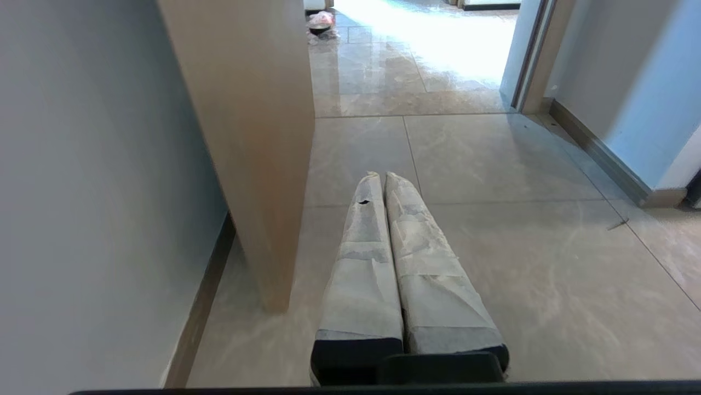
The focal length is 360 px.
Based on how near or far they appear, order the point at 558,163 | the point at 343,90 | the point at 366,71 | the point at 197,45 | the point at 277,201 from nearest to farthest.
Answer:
the point at 197,45 < the point at 277,201 < the point at 558,163 < the point at 343,90 < the point at 366,71

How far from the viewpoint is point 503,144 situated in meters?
1.453

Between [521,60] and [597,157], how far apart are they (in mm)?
554

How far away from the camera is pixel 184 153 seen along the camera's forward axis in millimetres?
813

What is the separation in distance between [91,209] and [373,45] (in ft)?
7.404

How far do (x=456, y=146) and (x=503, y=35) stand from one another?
158.8 centimetres

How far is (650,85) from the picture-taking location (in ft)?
3.603

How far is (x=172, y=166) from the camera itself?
0.760m

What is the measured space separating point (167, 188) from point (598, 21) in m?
1.538

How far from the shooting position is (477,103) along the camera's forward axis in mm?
1731

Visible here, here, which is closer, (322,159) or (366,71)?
(322,159)

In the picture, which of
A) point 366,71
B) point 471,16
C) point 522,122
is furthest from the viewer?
point 471,16

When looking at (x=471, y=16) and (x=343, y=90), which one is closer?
(x=343, y=90)

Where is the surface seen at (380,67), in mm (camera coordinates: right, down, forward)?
(178, -809, 2125)

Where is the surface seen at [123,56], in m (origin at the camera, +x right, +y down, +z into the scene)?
(-0.379, -0.245, 0.595)

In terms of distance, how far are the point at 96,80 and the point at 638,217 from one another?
1.429 meters

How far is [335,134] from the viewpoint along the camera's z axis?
1.545 m

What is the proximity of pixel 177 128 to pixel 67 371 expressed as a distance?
0.493 m

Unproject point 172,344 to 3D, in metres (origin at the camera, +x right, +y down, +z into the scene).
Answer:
(-0.369, 0.292, 0.738)

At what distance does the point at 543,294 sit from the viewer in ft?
2.995

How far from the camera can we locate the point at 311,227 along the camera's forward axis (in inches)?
43.86

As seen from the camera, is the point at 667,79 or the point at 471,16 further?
the point at 471,16

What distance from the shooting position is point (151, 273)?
671mm
